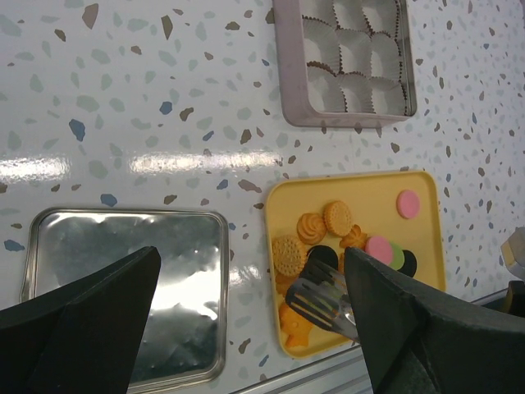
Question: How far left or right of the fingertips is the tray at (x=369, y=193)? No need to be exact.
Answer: 0.16 m right.

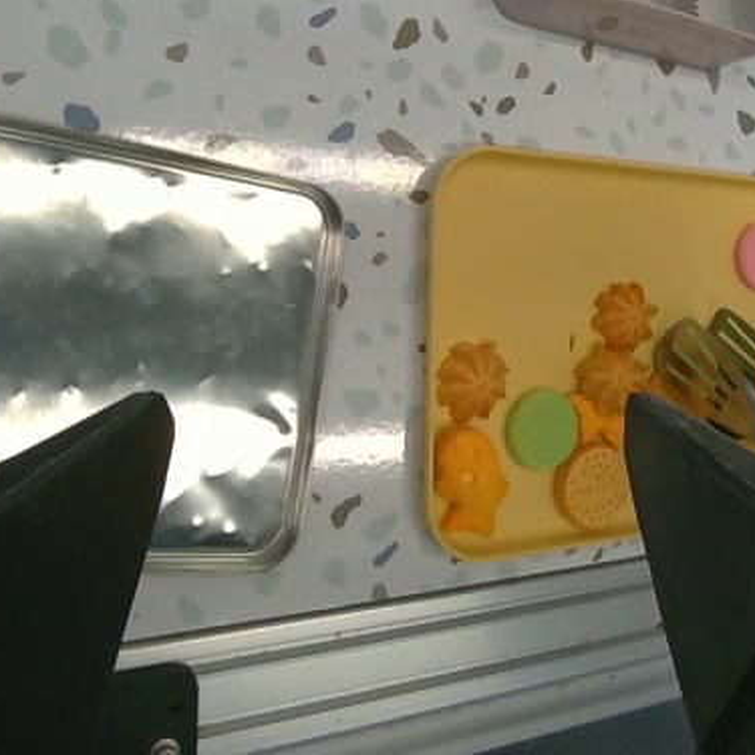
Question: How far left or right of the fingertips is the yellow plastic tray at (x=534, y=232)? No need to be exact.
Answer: 0.06 m right.

